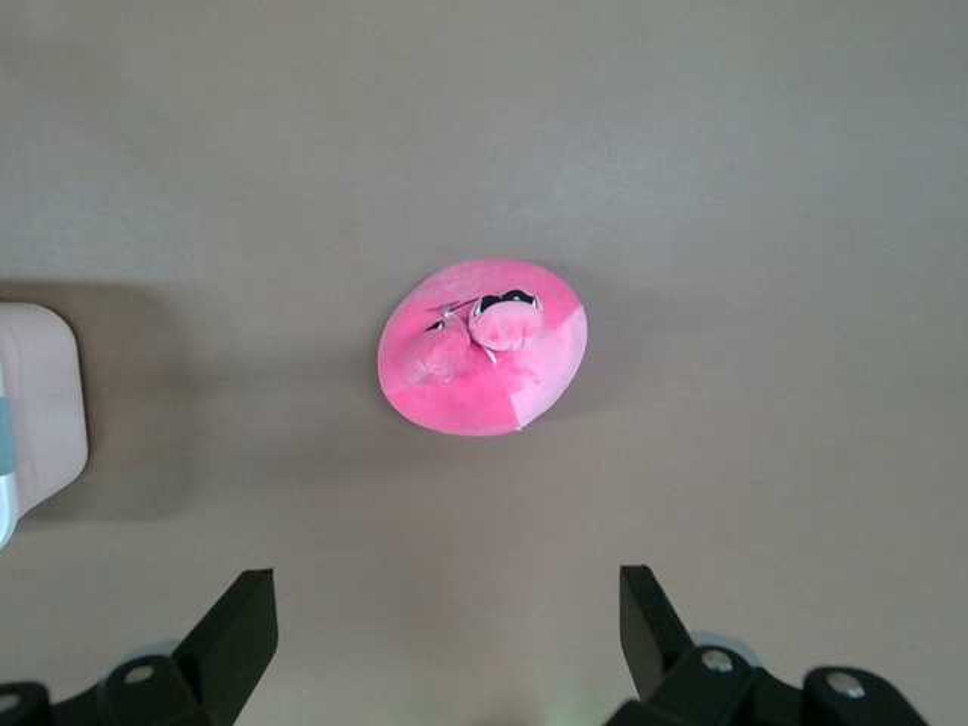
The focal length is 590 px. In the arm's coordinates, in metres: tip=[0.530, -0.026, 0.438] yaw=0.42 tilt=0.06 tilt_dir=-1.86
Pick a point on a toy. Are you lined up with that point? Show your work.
Toy: pixel (486, 368)
Spot straight below the gripper: (485, 380)
Offset right in the picture ≈ 0.000 m
Offset up in the picture ≈ 0.011 m
Picture right, in the arm's axes = (cos(yaw), sin(yaw)) = (cos(0.42), sin(0.42)) = (0.913, 0.408)
Picture up, in the arm's axes = (-sin(yaw), cos(yaw)) = (-0.408, 0.913)
Move = offset right · picture right + offset up · picture up = 0.000 · (0.913, 0.408) + 0.011 · (-0.408, 0.913) = (-0.004, 0.010) m
Goal = tip + move = (0.530, -0.026) + (-0.004, 0.010) = (0.526, -0.016) m
Distance to move = √((-0.004)² + 0.010²) = 0.011 m
Lined up (within 0.02 m)? 0.011 < 0.02, so yes
